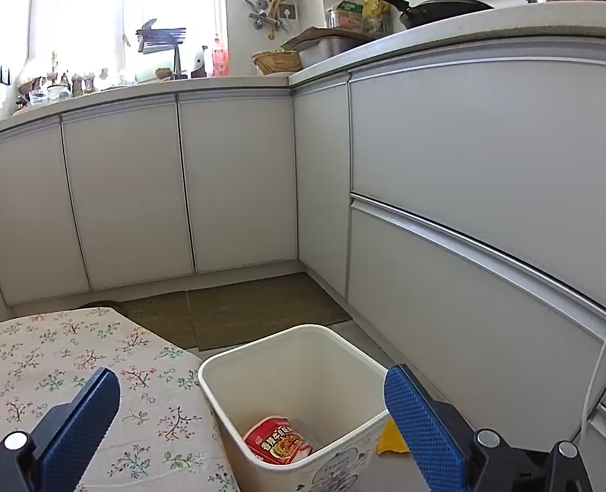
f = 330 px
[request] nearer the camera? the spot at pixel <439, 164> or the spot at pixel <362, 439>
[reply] the spot at pixel <362, 439>
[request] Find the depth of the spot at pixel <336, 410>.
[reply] about 52.3 centimeters
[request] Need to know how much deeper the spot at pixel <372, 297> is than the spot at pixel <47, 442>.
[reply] about 78.5 centimeters
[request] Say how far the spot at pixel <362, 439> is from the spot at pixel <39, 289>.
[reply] about 121.6 centimeters
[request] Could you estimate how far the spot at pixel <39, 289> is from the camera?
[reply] about 94.2 centimeters
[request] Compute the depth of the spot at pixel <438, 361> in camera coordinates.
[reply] about 60.9 centimeters
